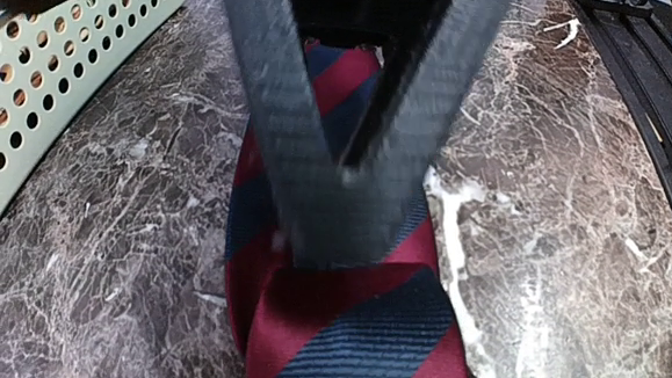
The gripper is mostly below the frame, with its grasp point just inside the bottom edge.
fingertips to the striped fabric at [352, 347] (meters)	0.038
